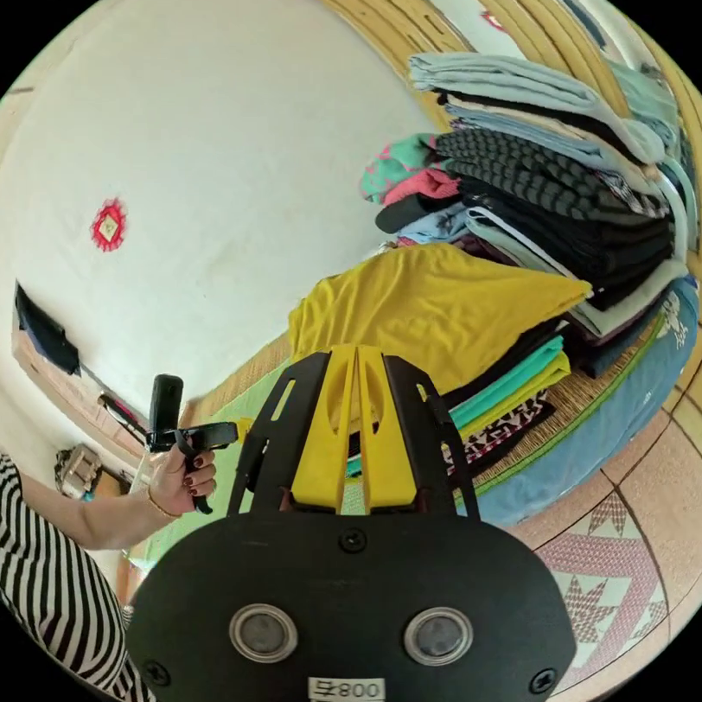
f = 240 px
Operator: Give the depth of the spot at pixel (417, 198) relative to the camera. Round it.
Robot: 0.53 m
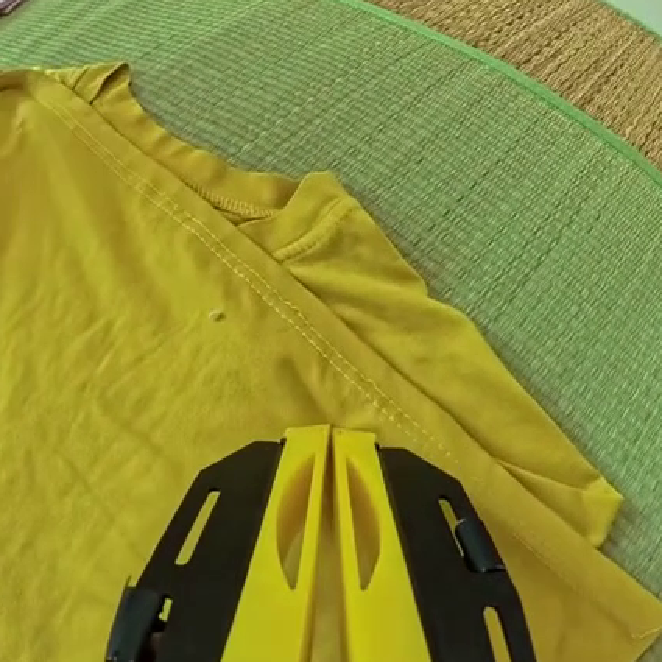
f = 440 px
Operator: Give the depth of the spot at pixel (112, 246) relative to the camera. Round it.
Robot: 0.23 m
